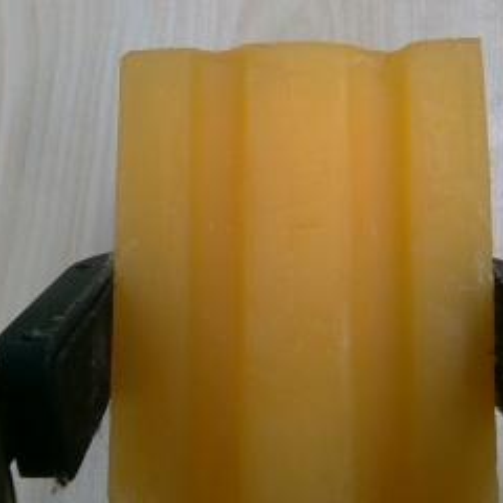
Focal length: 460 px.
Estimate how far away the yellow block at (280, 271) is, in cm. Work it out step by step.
Actual size ≈ 6.4 cm
Edge pixels: (116, 271), (489, 271)
Apparent size = 489 − 116 = 373 px
Depth = focal length × actual size ÷ apparent size = 460 × 6.4 ÷ 373 = 7.9 cm
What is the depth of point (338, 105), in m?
0.086
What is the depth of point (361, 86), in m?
0.094
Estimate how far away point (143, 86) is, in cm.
8.1
